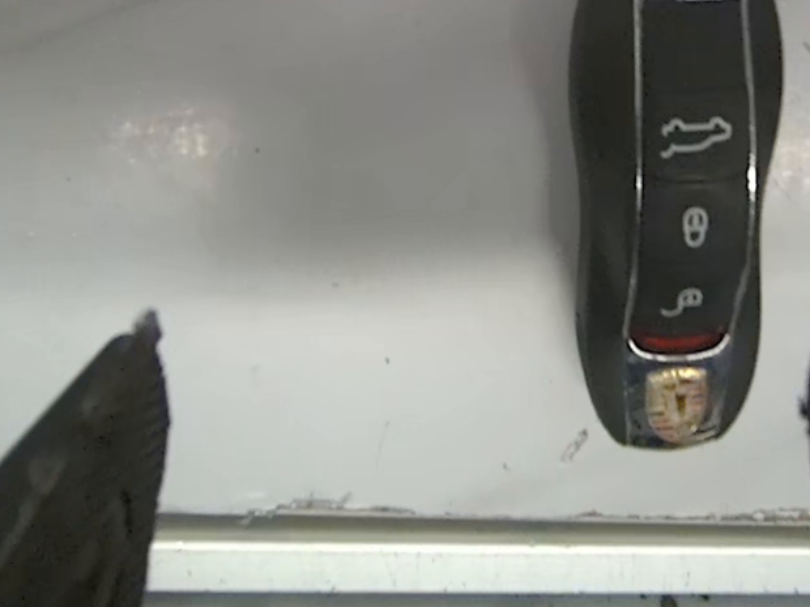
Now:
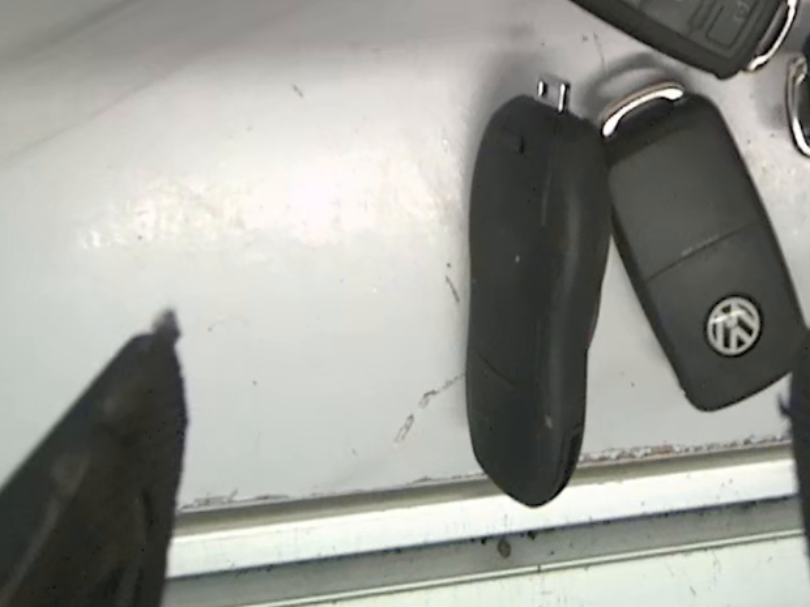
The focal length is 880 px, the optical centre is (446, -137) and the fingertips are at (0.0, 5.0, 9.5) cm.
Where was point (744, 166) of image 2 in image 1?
out of view
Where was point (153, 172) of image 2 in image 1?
[282, 66]
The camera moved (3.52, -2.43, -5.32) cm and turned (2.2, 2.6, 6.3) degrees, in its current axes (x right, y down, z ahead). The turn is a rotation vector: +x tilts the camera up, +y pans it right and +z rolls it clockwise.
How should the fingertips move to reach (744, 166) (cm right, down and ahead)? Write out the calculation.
In image 1: out of view, so can't triangulate
Depth by eye ≈ 19.7 cm
Right of the camera ≈ 6.6 cm
Down from the camera ≈ 6.4 cm
From the fingertips = (right, down, depth) - fingertips = (6.6, 6.4, 19.7) - (0.0, 5.0, 9.5) = (6.6, 1.4, 10.2) cm
If I closed now, would that point be between the fingertips? no
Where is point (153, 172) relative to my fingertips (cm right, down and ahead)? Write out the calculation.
In image 1: (282, 66)
Lens distortion: small
Without the rotation = (282, 66) rotated by (-2.2, -2.6, -6.3) degrees = (264, 123)
Shift in x = 264 - 153 = 111 px
Pixels from centre = 264 - 446 = -182 px
Depth = (focal length × move right - pixels from centre × move ahead) / shift = (880 × 3.52 - (-182) × (-5.32)) / 111 = (3097.6 - 968.24) / 111 = 2129.36 / 111 = 19.2 cm
Right of the camera ≈ -6.4 cm
Down from the camera ≈ 6.4 cm
From the fingertips = (right, down, depth) - fingertips = (-6.4, 6.4, 19.2) - (0.0, 5.0, 9.5) = (-6.4, 1.4, 9.7) cm
If I closed now, would that point be between the fingertips? no
